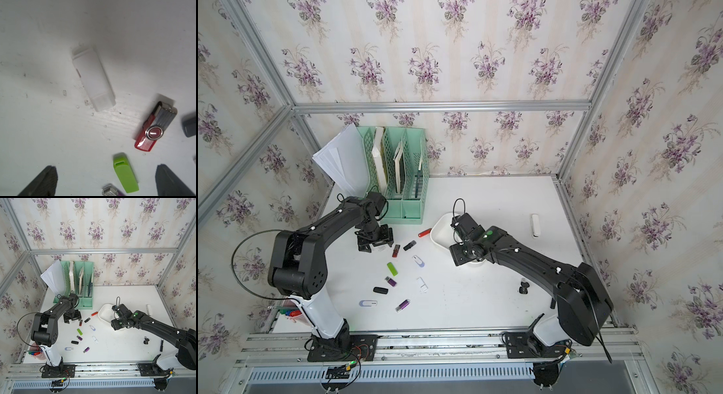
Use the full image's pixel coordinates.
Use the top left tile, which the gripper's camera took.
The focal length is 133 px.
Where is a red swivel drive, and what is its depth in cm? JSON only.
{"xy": [156, 125], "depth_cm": 12.8}
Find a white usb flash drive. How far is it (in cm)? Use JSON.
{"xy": [93, 78], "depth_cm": 11.5}
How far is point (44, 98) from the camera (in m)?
0.126
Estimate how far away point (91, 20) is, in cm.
9.9
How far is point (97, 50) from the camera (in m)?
0.108
